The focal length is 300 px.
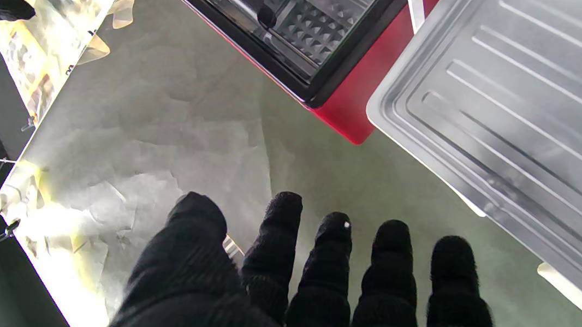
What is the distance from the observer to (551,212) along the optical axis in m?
0.148

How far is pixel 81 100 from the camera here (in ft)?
3.115

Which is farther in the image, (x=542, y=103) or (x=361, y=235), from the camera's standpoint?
(x=361, y=235)

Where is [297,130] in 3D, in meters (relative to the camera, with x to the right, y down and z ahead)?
(0.017, -0.076, 0.693)

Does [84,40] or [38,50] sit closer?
[84,40]

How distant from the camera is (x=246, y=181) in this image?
0.722 metres

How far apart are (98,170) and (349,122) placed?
0.860 meters

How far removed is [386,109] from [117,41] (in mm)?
969

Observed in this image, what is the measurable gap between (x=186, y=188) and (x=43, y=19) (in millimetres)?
1473

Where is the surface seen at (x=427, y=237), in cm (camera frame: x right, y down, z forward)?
(27.8, 15.0, 59.2)

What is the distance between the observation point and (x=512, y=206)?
15.6 cm

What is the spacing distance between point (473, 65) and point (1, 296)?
3.569m

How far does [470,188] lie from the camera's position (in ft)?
0.544

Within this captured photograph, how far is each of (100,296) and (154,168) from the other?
0.387m

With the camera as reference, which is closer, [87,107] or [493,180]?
[493,180]

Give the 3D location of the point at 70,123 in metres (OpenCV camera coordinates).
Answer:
(-0.686, -0.124, 0.966)

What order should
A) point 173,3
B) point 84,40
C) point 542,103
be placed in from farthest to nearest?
point 84,40, point 173,3, point 542,103

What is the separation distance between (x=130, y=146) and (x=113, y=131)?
8.4 centimetres

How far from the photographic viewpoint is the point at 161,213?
0.809m

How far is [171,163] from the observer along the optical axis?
80.9 centimetres

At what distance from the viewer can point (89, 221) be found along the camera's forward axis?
2.964 feet

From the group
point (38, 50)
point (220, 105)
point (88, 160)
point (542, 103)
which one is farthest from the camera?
point (38, 50)

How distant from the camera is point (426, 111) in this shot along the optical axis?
18.4cm
